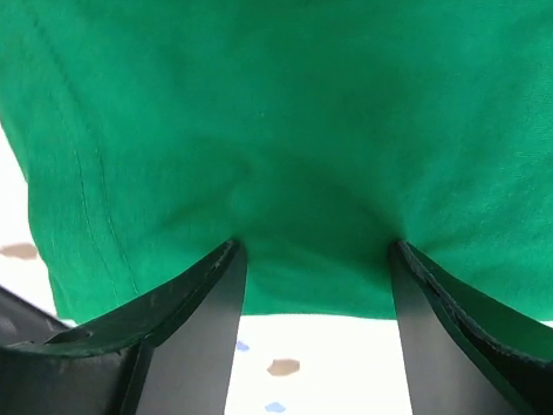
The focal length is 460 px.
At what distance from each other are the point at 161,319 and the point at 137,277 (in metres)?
0.087

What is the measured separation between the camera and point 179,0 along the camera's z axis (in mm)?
111

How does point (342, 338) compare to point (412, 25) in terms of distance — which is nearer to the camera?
point (412, 25)

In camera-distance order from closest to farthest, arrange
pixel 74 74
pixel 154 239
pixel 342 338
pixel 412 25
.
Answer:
pixel 412 25 < pixel 74 74 < pixel 154 239 < pixel 342 338

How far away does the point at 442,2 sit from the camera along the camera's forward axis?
0.102 meters

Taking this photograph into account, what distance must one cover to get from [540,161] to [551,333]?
0.219ft

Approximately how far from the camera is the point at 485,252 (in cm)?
13.8

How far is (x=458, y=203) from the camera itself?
130mm

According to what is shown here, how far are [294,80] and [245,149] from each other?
0.083ft

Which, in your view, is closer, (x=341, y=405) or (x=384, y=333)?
(x=384, y=333)

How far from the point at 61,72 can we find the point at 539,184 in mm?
136

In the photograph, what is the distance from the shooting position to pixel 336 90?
118mm

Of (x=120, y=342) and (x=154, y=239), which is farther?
(x=154, y=239)

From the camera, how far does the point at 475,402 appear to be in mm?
66

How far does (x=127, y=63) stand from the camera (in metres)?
0.123

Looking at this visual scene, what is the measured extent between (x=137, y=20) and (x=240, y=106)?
33 millimetres

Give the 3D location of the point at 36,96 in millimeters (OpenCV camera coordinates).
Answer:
(-66, -31, 132)

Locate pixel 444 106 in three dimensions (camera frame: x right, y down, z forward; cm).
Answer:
(4.4, -2.6, 11.6)

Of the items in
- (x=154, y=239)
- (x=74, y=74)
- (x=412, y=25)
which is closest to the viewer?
(x=412, y=25)

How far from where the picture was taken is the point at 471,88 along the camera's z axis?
112 mm

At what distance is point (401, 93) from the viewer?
0.115 m

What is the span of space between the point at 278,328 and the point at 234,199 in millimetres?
64

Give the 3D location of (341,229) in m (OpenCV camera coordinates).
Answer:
(0.020, 0.007, 0.143)
